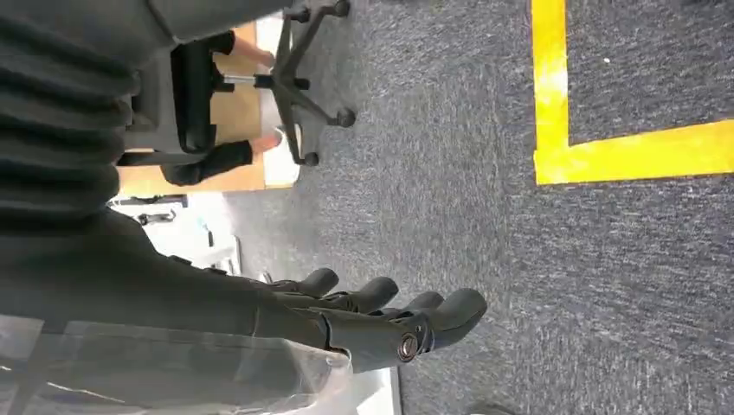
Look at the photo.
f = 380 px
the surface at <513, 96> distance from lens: 631 millimetres.
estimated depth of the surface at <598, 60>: 512 millimetres.
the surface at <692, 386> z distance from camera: 453 millimetres.
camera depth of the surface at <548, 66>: 575 millimetres.
